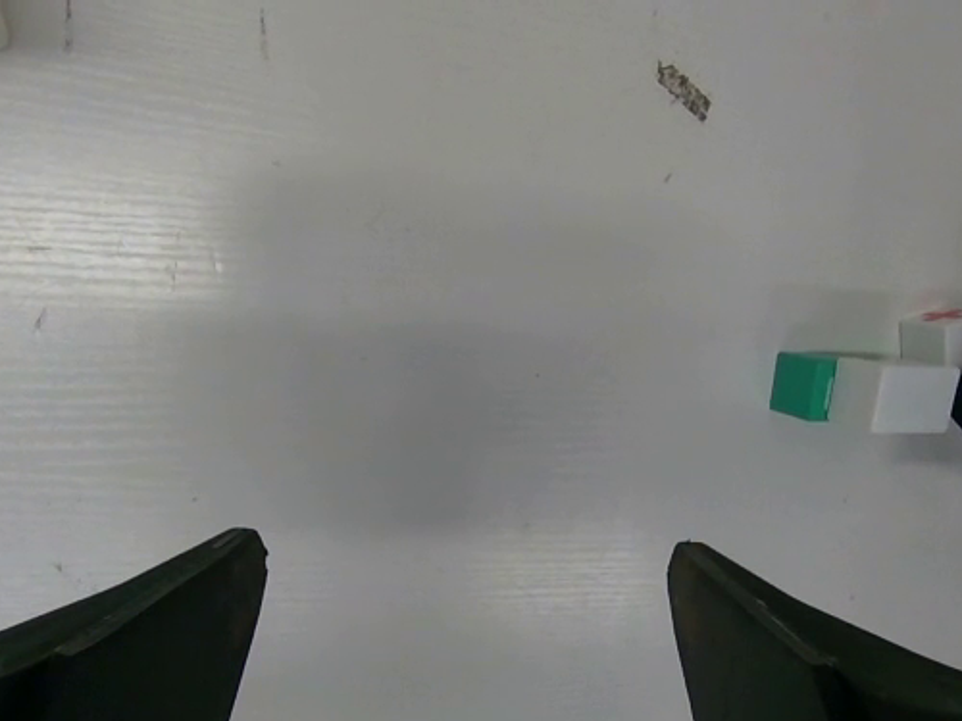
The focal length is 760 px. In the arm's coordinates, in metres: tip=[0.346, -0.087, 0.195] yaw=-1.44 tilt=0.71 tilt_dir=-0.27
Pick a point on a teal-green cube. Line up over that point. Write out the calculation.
Teal-green cube: at (803, 389)
Where the gripper would land: (344, 410)
Offset right in the picture ≈ 0.215 m
Offset up in the picture ≈ 0.003 m
Picture right, in the arm's axes = (cos(yaw), sin(yaw)) = (cos(-1.44), sin(-1.44)) = (0.130, -0.991)
Picture up, in the arm's axes = (-sin(yaw), cos(yaw)) = (0.991, 0.130)
Move = offset right × picture right + offset up × picture up = 0.215 × (0.130, -0.991) + 0.003 × (0.991, 0.130) = (0.031, -0.213) m
Goal = tip + move = (0.346, -0.087) + (0.031, -0.213) = (0.377, -0.300) m
Length of the move = √(0.031² + (-0.213)²) = 0.215 m
Already lined up (within 0.02 m)? 0.215 ≥ 0.02, so no
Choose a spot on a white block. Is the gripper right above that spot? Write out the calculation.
White block: at (884, 395)
Where the gripper would land: (344, 410)
Offset right in the picture ≈ 0.227 m
Offset up in the picture ≈ 0.005 m
Picture right, in the arm's axes = (cos(yaw), sin(yaw)) = (cos(-1.44), sin(-1.44)) = (0.130, -0.991)
Picture up, in the arm's axes = (-sin(yaw), cos(yaw)) = (0.991, 0.130)
Move = offset right × picture right + offset up × picture up = 0.227 × (0.130, -0.991) + 0.005 × (0.991, 0.130) = (0.034, -0.224) m
Goal = tip + move = (0.346, -0.087) + (0.034, -0.224) = (0.380, -0.311) m
Length of the move = √(0.034² + (-0.224)²) = 0.227 m
Lined up (within 0.02 m)? 0.227 ≥ 0.02, so no
